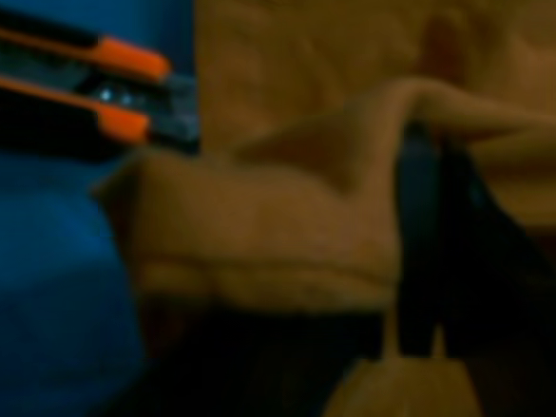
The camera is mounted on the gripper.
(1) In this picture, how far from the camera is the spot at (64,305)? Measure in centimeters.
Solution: about 18.0 cm
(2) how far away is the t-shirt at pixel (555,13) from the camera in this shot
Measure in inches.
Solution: about 6.1 in
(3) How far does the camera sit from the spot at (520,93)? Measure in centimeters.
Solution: about 15.1 cm
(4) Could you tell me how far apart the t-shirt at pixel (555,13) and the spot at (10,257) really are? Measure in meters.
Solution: about 0.191 m
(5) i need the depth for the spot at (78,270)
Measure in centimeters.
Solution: about 18.1 cm
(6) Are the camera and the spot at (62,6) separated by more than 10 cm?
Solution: yes
